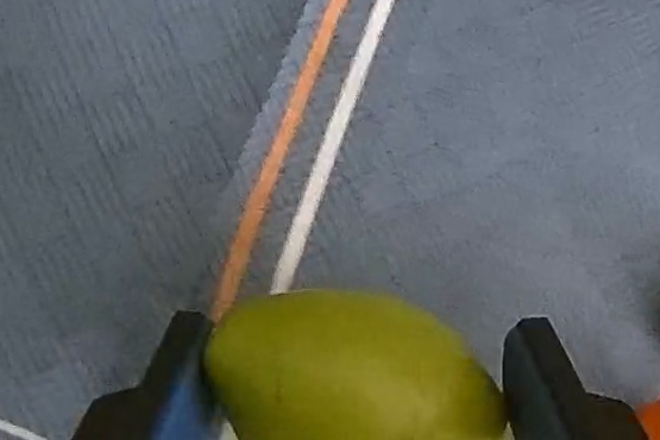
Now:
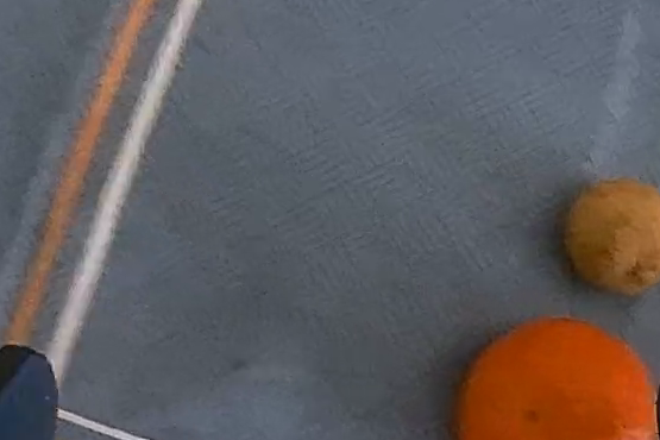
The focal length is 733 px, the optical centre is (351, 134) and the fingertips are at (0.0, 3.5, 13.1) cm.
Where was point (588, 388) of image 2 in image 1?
out of view
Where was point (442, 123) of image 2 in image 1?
[585, 206]
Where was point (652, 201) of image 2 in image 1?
out of view
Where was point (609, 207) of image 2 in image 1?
out of view
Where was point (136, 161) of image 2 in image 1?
[304, 238]
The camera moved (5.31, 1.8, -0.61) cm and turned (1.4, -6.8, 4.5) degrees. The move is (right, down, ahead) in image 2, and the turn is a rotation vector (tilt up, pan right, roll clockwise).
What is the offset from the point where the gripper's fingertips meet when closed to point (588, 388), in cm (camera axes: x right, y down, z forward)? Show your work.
Same point in image 1: out of view, so can't triangulate
Depth ≈ 11.9 cm
Right of the camera ≈ 4.2 cm
Down from the camera ≈ 4.5 cm
From the fingertips = (right, down, depth) - fingertips = (4.2, 4.5, 11.9) - (0.0, 3.5, 13.1) = (4.2, 1.0, -1.2) cm
Between the fingers? maybe
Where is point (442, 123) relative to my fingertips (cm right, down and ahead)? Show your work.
Same point in image 1: (585, 206)
Lens distortion: small
With the camera's turn undone = (585, 206) rotated by (-1.4, 6.8, -4.5) degrees = (692, 205)
Parallax in x = 692 - 442 = 250 px
Pixels from centre = 692 - 351 = 341 px
Depth = (focal length × move right - pixels from centre × move ahead) / parallax = (733 × 5.31 - 341 × (-0.61)) / 250 = (3892.23 - (-208.01)) / 250 = 4100.24 / 250 = 16.4 cm
Right of the camera = (x - centre x) × depth / focal length = (442 - 351) × 16.4 / 733 = 2.0 cm
Down from the camera = (y - centre y) × depth / focal length = (123 - 134) × 16.4 / 733 = -0.2 cm
From the fingertips = (right, down, depth) - fingertips = (2.0, -0.2, 16.4) - (0.0, 3.5, 13.1) = (2.0, -3.7, 3.3) cm
Between the fingers? no
